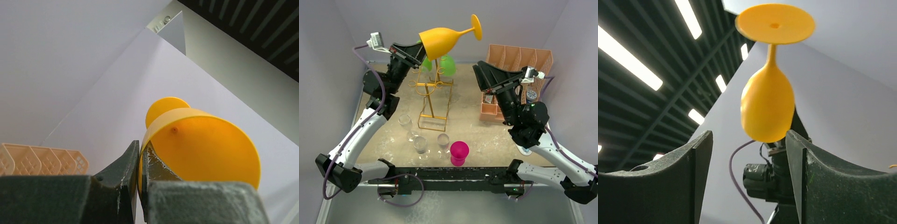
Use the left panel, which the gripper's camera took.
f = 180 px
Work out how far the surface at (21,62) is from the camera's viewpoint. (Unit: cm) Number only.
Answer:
54.2
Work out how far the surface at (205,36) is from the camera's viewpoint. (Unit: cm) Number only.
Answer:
219.7
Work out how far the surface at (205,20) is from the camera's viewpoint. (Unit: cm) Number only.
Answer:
223.3
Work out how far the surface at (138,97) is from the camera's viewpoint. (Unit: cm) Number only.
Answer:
86.1
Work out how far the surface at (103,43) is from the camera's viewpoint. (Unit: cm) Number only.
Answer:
76.1
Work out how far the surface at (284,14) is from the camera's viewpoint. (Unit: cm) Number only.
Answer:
155.0
